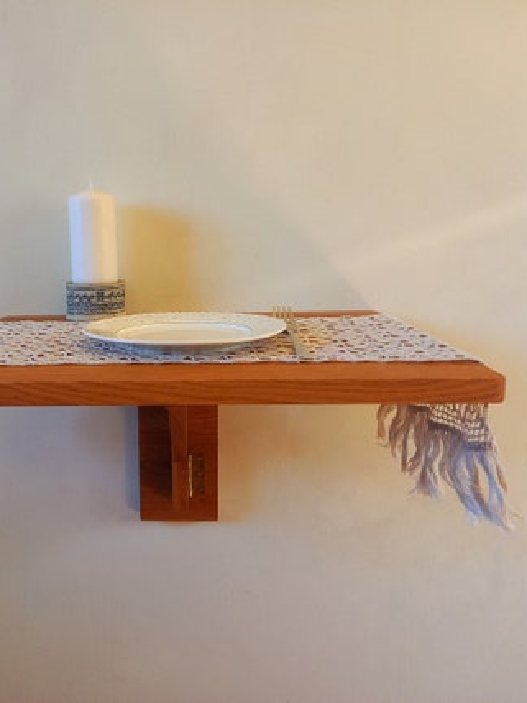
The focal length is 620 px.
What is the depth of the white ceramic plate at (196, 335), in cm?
58.4
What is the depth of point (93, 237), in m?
0.67
